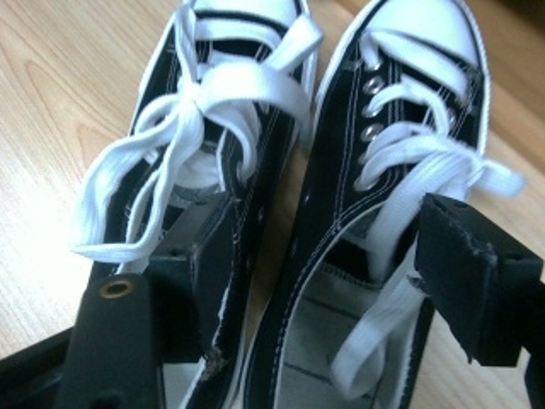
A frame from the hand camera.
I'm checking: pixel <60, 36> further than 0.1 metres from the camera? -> yes
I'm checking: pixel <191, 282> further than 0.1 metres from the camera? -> no
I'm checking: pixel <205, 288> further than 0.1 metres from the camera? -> no
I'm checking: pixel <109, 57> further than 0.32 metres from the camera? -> no
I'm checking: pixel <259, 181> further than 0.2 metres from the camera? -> no
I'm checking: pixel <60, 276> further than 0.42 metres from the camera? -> no
